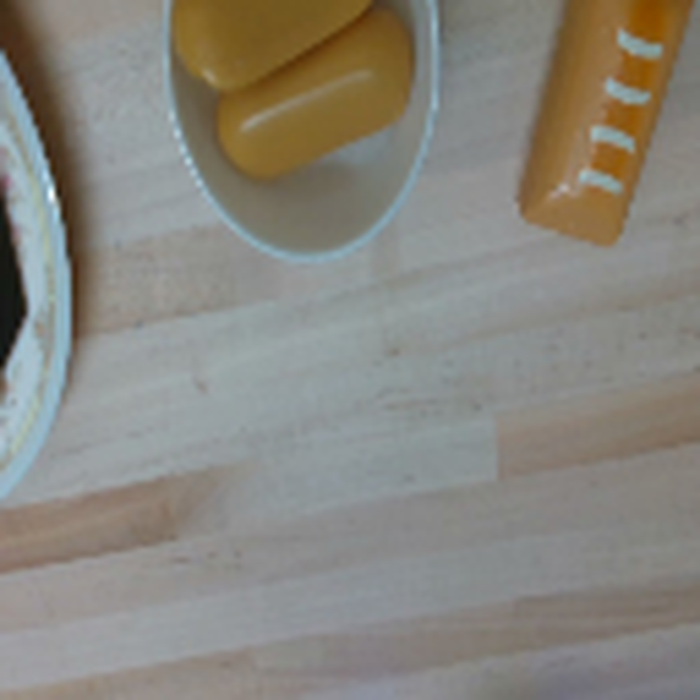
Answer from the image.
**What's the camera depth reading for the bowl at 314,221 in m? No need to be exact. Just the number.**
0.30

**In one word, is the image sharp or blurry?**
Blurry

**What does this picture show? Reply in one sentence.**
A tabletop seen from above holds a white bowl with two yellow-orange rounded objects in it, an orange object with pale stripes to its right, and part of a round, pale-rimmed dish at the left edge.

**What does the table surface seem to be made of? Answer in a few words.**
Light-coloured wood planks

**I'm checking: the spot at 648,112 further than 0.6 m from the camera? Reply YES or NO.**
NO

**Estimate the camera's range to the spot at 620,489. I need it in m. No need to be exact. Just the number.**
0.40

